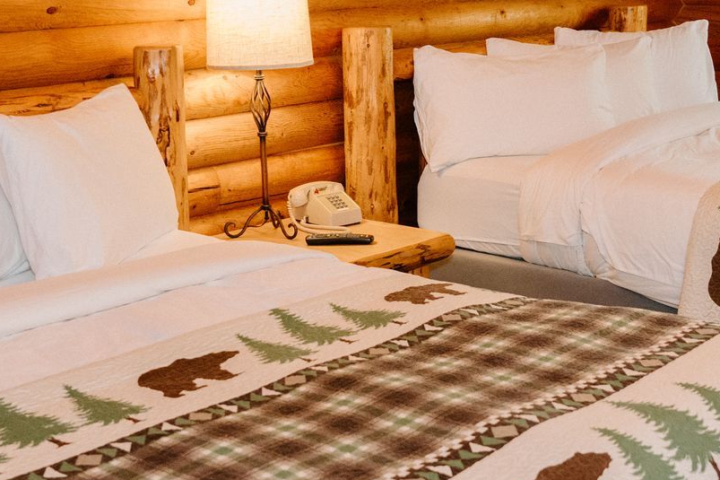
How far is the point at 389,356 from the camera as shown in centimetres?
223

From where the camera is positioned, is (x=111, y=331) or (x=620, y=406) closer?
(x=620, y=406)

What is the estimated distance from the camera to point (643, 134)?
4.05 metres

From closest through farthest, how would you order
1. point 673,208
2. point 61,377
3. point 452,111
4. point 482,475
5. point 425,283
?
point 482,475 → point 61,377 → point 425,283 → point 673,208 → point 452,111

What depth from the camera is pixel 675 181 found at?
3644 millimetres

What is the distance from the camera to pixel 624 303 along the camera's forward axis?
3.71 m

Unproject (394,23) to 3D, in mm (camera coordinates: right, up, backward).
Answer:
(127, 798, -4486)

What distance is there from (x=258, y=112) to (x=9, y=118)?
1154mm

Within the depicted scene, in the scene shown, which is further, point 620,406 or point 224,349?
point 224,349

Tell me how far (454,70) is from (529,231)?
2.38ft

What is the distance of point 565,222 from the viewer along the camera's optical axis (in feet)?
12.5

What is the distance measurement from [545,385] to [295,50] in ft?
6.01

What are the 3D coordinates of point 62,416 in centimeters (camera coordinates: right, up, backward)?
(-47, -28, -201)

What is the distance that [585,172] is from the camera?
383 cm

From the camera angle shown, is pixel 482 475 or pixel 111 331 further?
pixel 111 331

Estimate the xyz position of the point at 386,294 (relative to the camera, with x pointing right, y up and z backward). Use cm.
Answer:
(6, -11, -262)

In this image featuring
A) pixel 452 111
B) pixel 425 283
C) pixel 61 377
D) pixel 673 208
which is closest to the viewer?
pixel 61 377

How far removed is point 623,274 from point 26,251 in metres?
1.77

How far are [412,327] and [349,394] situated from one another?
1.23 ft

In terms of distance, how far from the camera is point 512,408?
195cm

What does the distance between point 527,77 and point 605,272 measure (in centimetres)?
92

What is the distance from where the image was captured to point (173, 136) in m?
3.60

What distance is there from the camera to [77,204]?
288 cm
